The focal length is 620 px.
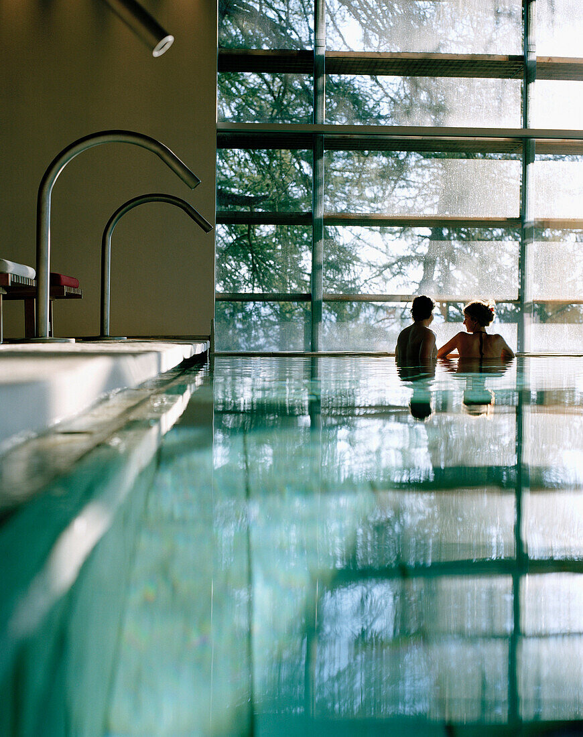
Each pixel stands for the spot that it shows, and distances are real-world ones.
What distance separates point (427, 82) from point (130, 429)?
712cm

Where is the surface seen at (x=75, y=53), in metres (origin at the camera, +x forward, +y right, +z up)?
(6.35, -2.21, 3.22)

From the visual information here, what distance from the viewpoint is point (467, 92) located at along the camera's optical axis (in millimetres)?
6973

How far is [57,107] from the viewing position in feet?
20.9

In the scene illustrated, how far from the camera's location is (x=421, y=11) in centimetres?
690

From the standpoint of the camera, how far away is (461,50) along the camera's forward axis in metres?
6.89

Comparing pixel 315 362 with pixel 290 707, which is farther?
pixel 315 362

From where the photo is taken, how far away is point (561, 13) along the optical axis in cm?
700

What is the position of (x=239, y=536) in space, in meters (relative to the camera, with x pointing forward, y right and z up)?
(0.38, -0.03, -0.10)

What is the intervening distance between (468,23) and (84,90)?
4256 millimetres

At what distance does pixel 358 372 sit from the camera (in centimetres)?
298

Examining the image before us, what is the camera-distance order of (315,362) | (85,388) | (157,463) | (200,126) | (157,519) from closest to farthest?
(157,519), (157,463), (85,388), (315,362), (200,126)

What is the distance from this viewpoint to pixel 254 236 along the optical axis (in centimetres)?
676

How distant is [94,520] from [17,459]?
0.25 metres

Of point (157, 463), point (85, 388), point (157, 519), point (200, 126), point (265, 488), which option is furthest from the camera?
point (200, 126)

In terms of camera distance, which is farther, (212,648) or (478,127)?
(478,127)

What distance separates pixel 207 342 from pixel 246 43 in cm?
391

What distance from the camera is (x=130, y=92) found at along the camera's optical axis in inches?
253

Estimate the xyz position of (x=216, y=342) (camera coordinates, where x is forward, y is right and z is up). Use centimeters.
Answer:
(680, -82, 29)

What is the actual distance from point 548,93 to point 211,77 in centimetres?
377

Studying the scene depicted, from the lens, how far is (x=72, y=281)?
4703 millimetres

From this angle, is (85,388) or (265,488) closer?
(265,488)

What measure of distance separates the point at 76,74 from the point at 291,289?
312 centimetres
